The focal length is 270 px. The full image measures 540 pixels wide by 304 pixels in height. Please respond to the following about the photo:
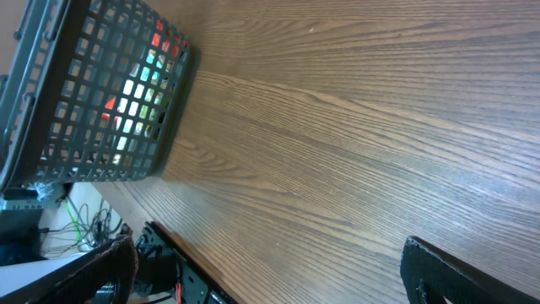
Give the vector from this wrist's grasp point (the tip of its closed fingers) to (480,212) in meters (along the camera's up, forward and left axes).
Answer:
(-0.031, 0.194, -0.227)

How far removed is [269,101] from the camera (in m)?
0.492

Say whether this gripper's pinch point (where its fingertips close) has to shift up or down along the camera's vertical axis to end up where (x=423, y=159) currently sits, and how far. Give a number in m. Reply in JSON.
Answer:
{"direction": "up", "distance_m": 0.025}

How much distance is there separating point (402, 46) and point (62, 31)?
0.499m

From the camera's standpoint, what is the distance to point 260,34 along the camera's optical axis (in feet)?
1.778

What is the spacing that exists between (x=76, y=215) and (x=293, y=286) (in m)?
3.394

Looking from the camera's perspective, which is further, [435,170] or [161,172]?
[161,172]

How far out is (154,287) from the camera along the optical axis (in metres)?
0.477

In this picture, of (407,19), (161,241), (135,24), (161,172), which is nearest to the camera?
(407,19)

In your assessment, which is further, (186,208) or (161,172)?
(161,172)

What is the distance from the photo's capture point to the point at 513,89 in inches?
11.49

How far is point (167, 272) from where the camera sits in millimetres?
497

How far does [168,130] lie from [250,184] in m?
0.265

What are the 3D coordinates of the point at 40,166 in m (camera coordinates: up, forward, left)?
(-0.026, 0.442, 0.370)

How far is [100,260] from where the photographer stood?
7.6 cm

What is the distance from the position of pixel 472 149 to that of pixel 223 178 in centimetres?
38.9

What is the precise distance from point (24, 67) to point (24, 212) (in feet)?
13.199

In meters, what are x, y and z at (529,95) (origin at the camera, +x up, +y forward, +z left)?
(0.057, 0.283, -0.273)

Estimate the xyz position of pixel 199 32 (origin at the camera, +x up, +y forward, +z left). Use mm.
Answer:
(291, 671, 168)

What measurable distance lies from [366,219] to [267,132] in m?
0.217

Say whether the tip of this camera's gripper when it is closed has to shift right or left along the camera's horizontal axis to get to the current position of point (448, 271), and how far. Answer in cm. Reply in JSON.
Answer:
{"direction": "right", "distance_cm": 4.7}

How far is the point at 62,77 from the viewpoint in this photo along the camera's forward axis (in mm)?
430

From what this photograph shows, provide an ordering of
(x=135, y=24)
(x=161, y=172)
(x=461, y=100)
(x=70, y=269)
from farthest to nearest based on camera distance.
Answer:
(x=161, y=172)
(x=135, y=24)
(x=461, y=100)
(x=70, y=269)

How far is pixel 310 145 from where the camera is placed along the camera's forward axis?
1.397 feet

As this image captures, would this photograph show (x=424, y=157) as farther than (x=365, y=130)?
No

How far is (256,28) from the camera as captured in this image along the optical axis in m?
0.552

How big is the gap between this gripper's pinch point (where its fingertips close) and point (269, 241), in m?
0.359
